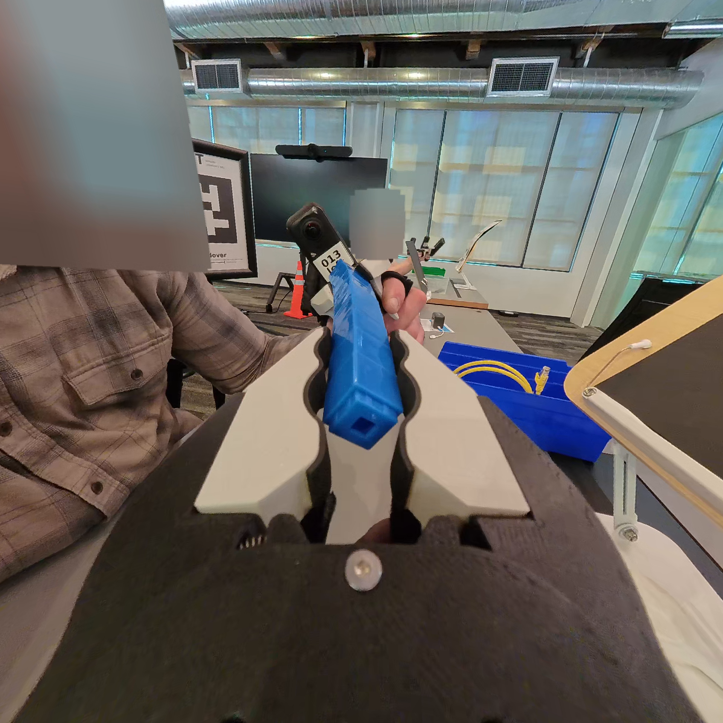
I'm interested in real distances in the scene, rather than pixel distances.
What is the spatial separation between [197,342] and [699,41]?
18.840 ft

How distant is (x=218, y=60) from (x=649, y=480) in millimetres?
5641

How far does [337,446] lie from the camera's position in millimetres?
478

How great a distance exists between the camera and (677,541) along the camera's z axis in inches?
14.19

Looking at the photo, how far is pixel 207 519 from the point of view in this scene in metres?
0.061

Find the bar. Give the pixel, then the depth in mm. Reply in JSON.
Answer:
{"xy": [362, 391], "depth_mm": 96}

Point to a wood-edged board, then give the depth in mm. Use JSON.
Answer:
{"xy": [633, 375], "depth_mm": 304}

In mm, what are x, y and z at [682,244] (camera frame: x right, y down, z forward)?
(4311, -1573, 4068)

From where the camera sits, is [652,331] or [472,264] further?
[472,264]

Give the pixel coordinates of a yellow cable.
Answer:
[497, 371]

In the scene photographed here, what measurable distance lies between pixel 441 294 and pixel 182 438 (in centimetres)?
190.0

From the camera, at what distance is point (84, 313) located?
299 mm

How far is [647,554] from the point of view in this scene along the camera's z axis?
0.336 metres

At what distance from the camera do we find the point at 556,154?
4.221 m

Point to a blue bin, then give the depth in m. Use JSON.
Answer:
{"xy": [548, 422], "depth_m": 0.480}

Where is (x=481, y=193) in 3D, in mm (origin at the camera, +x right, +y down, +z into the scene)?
(1804, -2529, 4562)

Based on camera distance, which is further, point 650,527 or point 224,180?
point 224,180

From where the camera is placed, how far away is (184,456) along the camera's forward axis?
7.3cm

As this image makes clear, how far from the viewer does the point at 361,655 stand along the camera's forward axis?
0.041 meters

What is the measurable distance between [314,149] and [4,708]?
13.368 ft

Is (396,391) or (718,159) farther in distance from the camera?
(718,159)
